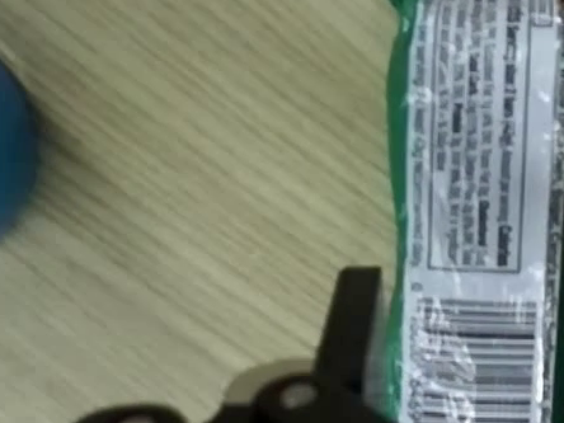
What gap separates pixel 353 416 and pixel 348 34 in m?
0.120

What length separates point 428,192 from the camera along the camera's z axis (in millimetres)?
188

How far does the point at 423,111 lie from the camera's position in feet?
0.606

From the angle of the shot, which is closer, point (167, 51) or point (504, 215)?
point (504, 215)

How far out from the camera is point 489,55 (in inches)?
7.09

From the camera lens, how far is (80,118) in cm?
22.4

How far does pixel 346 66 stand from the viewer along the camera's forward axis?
21.1cm

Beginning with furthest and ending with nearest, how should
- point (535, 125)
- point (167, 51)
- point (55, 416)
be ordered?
point (55, 416)
point (167, 51)
point (535, 125)

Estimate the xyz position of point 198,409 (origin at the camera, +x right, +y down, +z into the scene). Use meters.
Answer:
(-0.019, 0.048, 0.232)

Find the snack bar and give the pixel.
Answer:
(478, 192)

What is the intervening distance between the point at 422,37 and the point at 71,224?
3.79 inches

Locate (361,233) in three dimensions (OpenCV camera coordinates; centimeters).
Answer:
(1.9, 0.5, 21.7)

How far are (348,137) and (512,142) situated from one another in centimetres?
4.4

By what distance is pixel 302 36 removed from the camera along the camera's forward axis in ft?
0.693

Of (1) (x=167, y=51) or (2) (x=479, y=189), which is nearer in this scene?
(2) (x=479, y=189)

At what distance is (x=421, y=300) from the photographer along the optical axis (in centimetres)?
19.2

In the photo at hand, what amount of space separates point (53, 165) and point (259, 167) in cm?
4.7

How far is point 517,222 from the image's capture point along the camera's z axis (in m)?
0.186
